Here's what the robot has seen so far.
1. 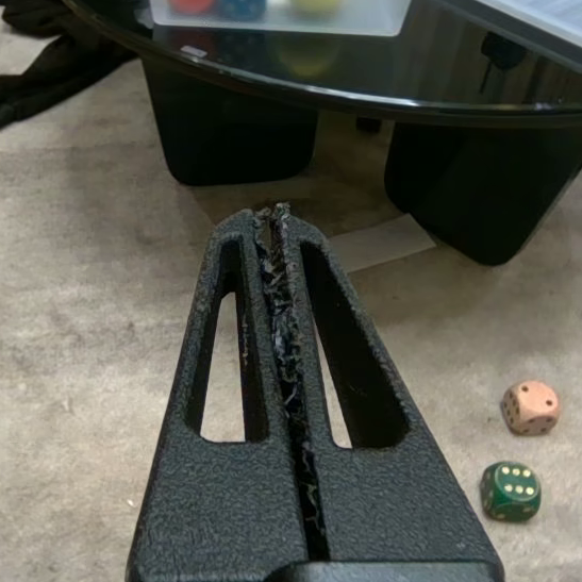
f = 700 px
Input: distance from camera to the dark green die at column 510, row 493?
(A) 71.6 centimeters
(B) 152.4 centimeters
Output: A
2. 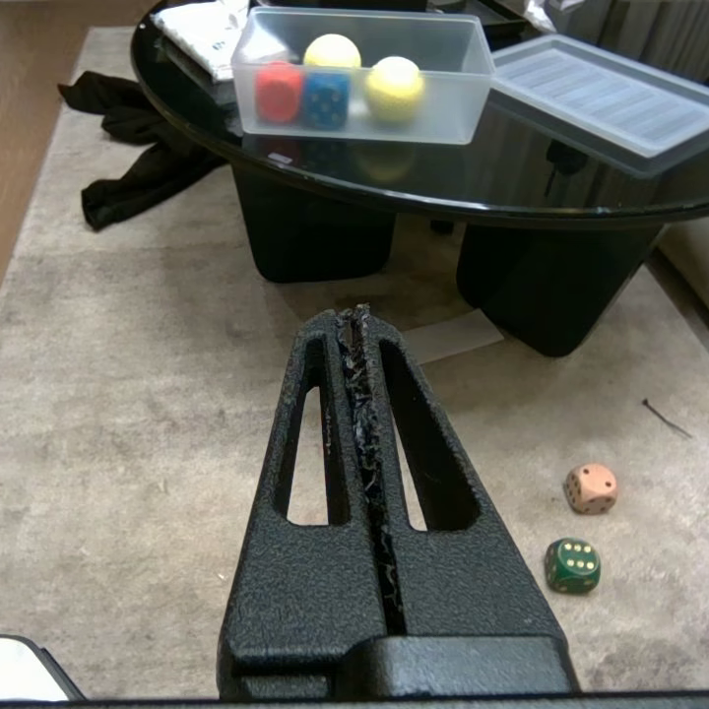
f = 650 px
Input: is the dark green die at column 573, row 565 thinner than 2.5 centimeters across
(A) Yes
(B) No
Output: B
